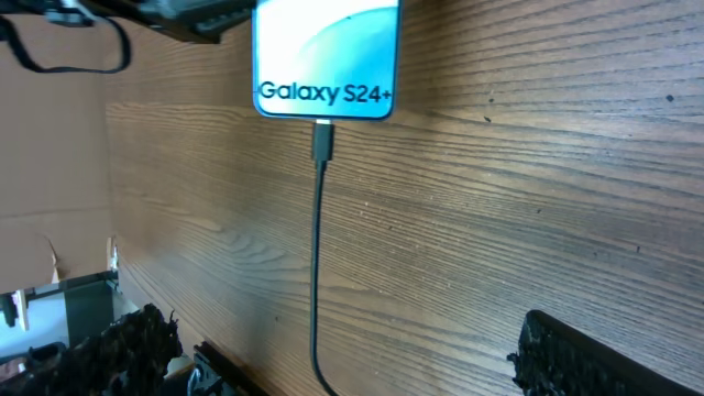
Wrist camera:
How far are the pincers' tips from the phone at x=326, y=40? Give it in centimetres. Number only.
14.1
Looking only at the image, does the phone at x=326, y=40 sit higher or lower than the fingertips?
higher
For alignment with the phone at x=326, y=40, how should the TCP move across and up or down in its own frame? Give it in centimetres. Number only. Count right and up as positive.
[-1.2, 6.8]
